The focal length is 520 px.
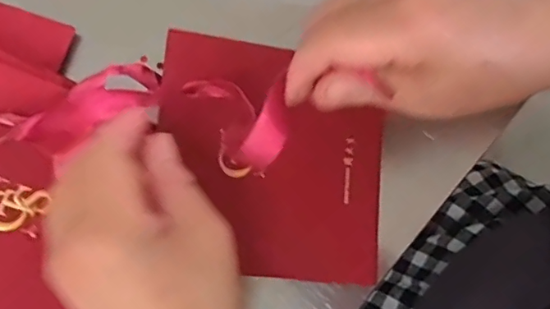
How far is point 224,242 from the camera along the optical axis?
9.03 inches

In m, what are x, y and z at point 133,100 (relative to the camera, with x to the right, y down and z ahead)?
(-0.081, -0.031, 0.297)

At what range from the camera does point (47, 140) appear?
0.28 metres

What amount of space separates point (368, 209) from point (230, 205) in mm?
87

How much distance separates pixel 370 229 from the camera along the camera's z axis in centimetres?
32.3

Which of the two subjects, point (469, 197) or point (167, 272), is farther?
point (469, 197)

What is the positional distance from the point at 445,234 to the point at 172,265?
30.9 centimetres

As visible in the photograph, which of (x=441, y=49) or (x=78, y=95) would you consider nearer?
(x=441, y=49)

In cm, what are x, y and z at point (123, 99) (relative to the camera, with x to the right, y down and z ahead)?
(-8.6, -3.1, 29.6)

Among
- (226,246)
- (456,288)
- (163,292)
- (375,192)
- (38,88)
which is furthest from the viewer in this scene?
(456,288)

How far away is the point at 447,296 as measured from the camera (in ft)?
1.34

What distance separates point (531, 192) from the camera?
0.47 metres

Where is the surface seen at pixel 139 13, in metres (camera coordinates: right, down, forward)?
(-0.132, -0.137, 0.507)

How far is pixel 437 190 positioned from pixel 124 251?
22.7 cm

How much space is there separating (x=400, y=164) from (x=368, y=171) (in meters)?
0.05

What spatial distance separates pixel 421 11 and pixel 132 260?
0.509 feet

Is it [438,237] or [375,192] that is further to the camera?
[438,237]

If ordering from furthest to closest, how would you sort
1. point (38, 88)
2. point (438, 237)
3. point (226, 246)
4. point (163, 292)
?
point (438, 237)
point (38, 88)
point (226, 246)
point (163, 292)

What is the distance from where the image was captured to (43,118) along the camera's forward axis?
0.28m

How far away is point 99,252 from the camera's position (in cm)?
20.0

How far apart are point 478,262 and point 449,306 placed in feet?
0.14

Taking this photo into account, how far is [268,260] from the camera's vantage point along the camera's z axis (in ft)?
1.01

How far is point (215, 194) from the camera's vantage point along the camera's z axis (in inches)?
12.05
